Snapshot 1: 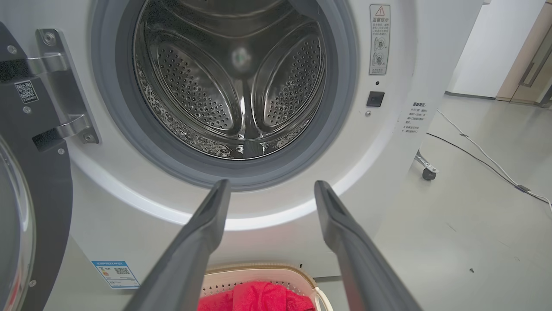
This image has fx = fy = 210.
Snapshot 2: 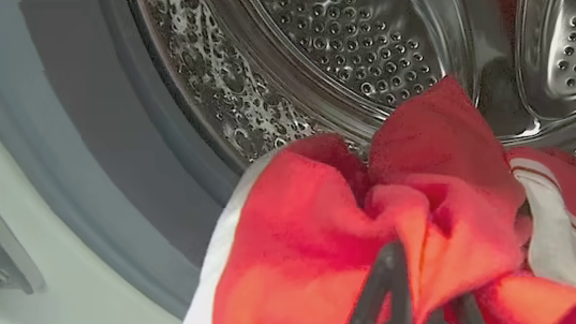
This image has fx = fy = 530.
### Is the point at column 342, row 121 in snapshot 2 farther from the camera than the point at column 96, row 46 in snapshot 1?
yes

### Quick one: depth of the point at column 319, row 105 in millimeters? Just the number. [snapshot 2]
540

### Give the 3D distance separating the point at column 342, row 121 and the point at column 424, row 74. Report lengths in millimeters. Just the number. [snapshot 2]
95

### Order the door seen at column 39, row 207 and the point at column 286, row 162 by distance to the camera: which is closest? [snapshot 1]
door seen at column 39, row 207

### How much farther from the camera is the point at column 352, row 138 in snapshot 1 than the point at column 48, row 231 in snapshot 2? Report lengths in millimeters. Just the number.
118

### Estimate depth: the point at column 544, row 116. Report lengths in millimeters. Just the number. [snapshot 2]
499

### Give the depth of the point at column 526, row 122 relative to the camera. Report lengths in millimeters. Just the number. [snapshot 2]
512

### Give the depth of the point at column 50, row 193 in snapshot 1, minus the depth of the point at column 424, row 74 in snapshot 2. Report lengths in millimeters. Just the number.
-291

